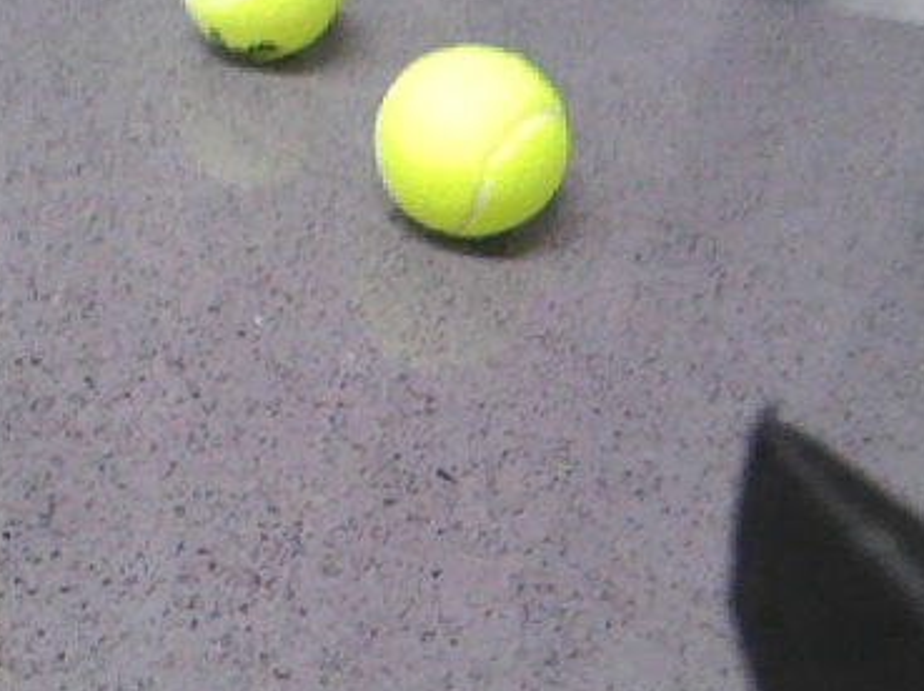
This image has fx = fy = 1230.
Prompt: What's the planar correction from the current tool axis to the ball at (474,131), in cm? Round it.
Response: right by 4 / down by 5

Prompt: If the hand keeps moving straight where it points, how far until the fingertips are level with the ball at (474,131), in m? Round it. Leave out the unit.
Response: 0.28

